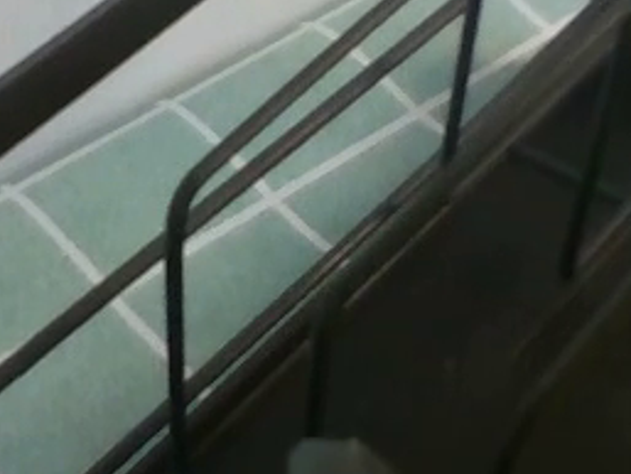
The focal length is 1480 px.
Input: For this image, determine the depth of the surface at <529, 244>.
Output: 31.7 centimeters from the camera.
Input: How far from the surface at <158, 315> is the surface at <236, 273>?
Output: They're about 2.1 centimeters apart.
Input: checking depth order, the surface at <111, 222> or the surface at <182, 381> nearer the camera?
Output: Looks like the surface at <182, 381>.
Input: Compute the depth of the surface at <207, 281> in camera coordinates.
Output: Approximately 32.2 centimeters.
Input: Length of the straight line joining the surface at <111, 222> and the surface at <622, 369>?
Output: About 11.4 centimeters.
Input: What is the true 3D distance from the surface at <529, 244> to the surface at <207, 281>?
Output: I get 6.8 centimeters.
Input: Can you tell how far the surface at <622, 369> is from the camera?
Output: Maybe 29.7 centimeters.
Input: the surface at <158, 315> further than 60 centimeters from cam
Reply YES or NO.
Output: NO.
